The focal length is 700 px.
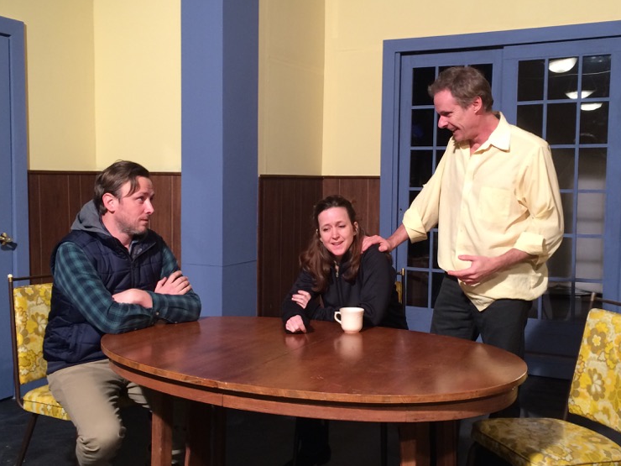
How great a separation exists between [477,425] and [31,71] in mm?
3314

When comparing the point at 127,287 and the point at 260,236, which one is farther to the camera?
the point at 260,236

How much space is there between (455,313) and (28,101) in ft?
9.53

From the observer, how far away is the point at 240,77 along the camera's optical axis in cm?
422

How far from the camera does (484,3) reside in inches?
190

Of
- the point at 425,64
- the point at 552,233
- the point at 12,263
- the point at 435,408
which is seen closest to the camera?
the point at 435,408

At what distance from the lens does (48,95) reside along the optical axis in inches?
171

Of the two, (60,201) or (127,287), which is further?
(60,201)

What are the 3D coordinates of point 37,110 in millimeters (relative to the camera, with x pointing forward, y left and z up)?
(4271, 1662, 745)

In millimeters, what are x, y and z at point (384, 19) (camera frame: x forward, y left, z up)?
(5127, -545, 1563)

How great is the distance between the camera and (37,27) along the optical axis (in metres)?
4.22

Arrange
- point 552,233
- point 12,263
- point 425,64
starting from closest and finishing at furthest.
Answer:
point 552,233 < point 12,263 < point 425,64

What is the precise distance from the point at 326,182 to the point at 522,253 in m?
2.98

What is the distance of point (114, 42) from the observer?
15.3 ft

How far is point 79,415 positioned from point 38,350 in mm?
641

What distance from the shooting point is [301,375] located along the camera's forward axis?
1.88 m

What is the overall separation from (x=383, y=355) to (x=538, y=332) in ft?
9.78

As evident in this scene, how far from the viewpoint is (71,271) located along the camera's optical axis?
8.27 ft

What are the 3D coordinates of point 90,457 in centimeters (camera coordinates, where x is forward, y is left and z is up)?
(232, 73, -74)

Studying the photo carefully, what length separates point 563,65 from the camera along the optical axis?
15.2ft

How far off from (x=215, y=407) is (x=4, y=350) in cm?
212

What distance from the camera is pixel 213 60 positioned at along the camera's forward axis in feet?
13.3

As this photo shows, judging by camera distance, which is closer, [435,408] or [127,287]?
[435,408]
